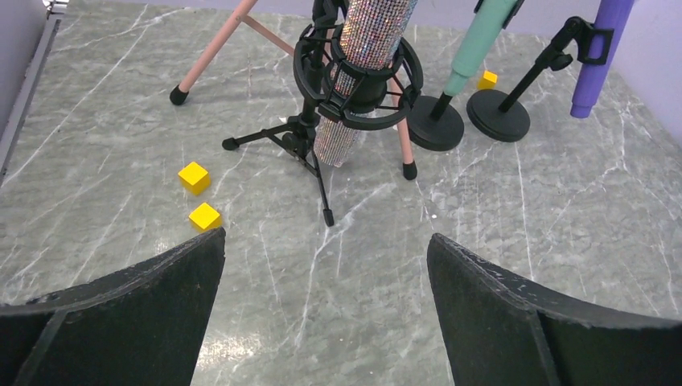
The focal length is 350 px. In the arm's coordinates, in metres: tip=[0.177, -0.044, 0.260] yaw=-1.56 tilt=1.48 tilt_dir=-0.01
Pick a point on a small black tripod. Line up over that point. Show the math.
Small black tripod: pixel (297, 141)
Going straight down, the gripper lands at: (283, 345)
Gap right in the picture ~ -0.010 m (measured parallel to the ground, though from here the point appears right of the landing spot)
Gap up in the picture ~ 0.218 m
Picture right, in the arm's axes = (cos(yaw), sin(yaw)) = (cos(-1.56), sin(-1.56)) = (0.011, -1.000)
Picture up, in the arm's axes = (-sin(yaw), cos(yaw)) = (1.000, 0.011)
Move = gap right * picture right + gap up * picture up = -0.010 * (0.011, -1.000) + 0.218 * (1.000, 0.011) = (0.218, 0.012) m
Goal = tip + move = (0.177, -0.044) + (0.218, 0.012) = (0.395, -0.032) m
Length of the move = sqrt(0.218**2 + 0.012**2) = 0.218 m
Lined up already (within 0.02 m)? 0.218 >= 0.02, so no
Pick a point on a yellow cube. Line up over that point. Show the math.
Yellow cube: pixel (195, 178)
Going straight down, the gripper lands at: (283, 345)
Gap right in the picture ~ -0.122 m
Gap up in the picture ~ 0.172 m
Picture right, in the arm's axes = (cos(yaw), sin(yaw)) = (cos(-1.56), sin(-1.56)) = (0.011, -1.000)
Picture up, in the arm's axes = (-sin(yaw), cos(yaw)) = (1.000, 0.011)
Move = gap right * picture right + gap up * picture up = -0.122 * (0.011, -1.000) + 0.172 * (1.000, 0.011) = (0.171, 0.124) m
Goal = tip + move = (0.177, -0.044) + (0.171, 0.124) = (0.348, 0.080) m
Length of the move = sqrt(0.171**2 + 0.124**2) = 0.211 m
Lined up already (within 0.02 m)? 0.211 >= 0.02, so no
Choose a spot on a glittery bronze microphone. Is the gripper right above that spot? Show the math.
Glittery bronze microphone: pixel (377, 18)
Going straight down, the gripper lands at: (283, 345)
Gap right in the picture ~ 0.025 m
Gap up in the picture ~ 0.144 m
Picture right, in the arm's axes = (cos(yaw), sin(yaw)) = (cos(-1.56), sin(-1.56)) = (0.011, -1.000)
Picture up, in the arm's axes = (-sin(yaw), cos(yaw)) = (1.000, 0.011)
Move = gap right * picture right + gap up * picture up = 0.025 * (0.011, -1.000) + 0.144 * (1.000, 0.011) = (0.144, -0.023) m
Goal = tip + move = (0.177, -0.044) + (0.144, -0.023) = (0.321, -0.067) m
Length of the move = sqrt(0.144**2 + (-0.023)**2) = 0.146 m
Lined up (within 0.02 m)? 0.146 >= 0.02, so no
